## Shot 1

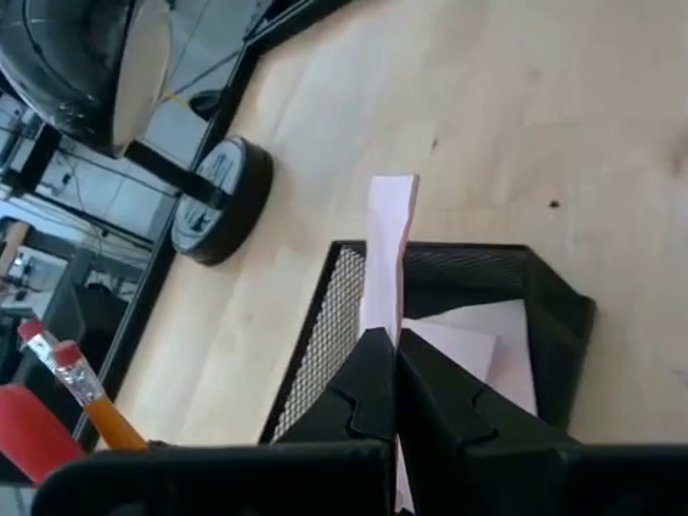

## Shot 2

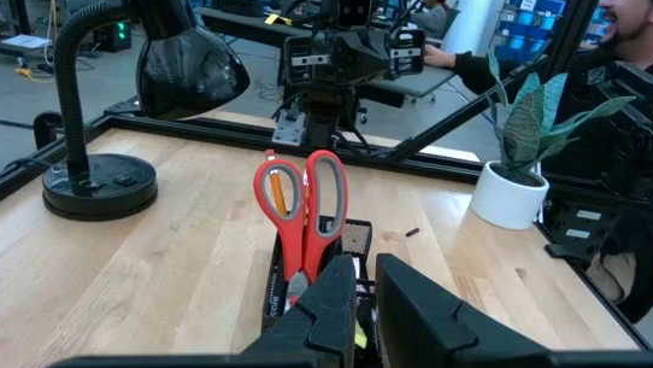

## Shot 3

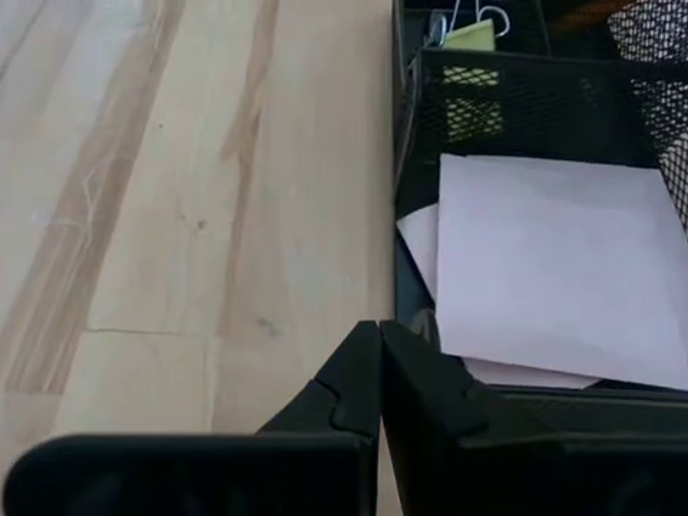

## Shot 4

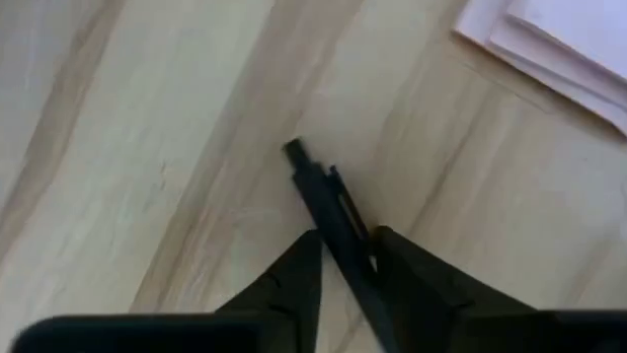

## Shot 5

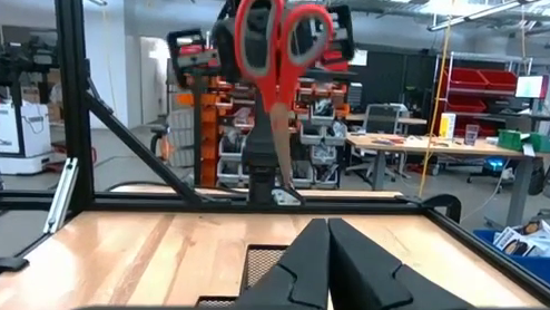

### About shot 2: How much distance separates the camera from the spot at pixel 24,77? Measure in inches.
125.3

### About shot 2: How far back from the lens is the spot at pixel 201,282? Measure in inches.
15.1

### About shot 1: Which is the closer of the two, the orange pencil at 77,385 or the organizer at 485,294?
orange pencil

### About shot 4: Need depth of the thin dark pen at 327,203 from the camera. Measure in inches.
3.0

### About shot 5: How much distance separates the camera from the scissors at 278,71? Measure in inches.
11.5

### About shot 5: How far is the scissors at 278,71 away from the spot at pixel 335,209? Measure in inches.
20.4

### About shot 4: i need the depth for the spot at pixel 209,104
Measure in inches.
2.9

